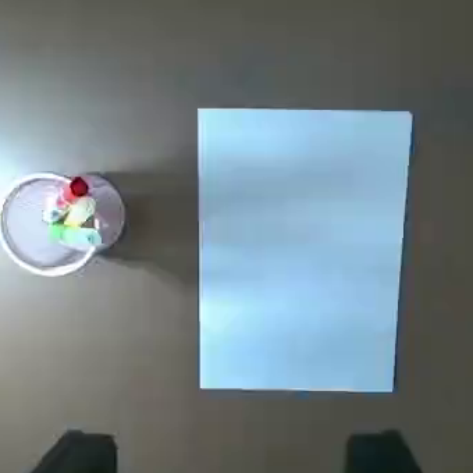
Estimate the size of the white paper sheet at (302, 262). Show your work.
Actual span ~ 29.5 cm
Edges: (300, 389), (305, 111)
Span in pixels = sqrt((305 - 300)**2 + (389 - 111)**2) = 278 px
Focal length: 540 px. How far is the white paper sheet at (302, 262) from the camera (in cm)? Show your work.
Distance = focal length * actual span / span in pixels = 540 * 29.5 / 278 = 57.3 cm
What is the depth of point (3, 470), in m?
0.613
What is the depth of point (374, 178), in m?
0.546
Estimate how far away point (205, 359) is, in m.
0.586
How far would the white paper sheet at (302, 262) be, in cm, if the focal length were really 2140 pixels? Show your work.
Distance = focal length * actual span / span in pixels = 2140 * 29.5 / 278 = 227.1 cm
